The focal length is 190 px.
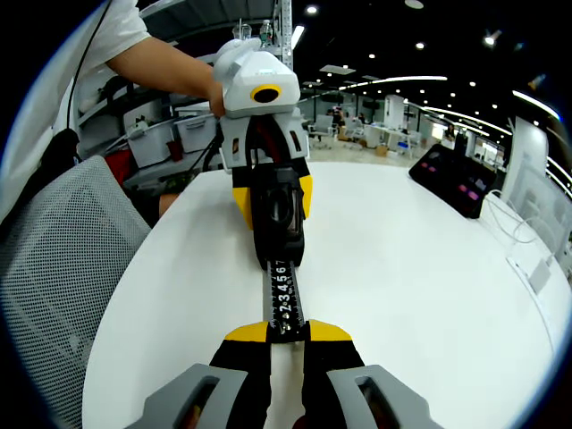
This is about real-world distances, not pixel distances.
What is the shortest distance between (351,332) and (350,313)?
1.8cm

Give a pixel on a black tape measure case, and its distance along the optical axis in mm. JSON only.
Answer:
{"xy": [276, 213], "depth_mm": 165}

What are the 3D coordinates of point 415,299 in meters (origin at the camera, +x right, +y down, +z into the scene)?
(0.121, 0.071, 0.143)

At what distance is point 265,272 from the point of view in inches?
7.36

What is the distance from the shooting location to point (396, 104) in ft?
12.704

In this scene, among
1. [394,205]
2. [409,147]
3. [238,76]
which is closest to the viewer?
[238,76]

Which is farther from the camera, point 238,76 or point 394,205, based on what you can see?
point 394,205

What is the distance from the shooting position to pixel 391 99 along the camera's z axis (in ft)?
12.592

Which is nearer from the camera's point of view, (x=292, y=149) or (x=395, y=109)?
(x=292, y=149)

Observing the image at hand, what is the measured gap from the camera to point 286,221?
0.164 m

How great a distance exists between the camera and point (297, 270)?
18.9 centimetres

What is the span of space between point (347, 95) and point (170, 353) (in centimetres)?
635.7

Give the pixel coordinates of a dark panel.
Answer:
(452, 183)

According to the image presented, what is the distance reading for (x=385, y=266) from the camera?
0.184 meters

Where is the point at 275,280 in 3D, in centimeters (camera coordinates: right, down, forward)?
(-1.1, 4.5, 15.4)

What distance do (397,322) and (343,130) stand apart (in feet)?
17.149

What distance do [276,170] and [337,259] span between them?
0.113 metres

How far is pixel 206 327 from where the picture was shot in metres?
0.131

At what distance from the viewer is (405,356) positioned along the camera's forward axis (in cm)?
10.0
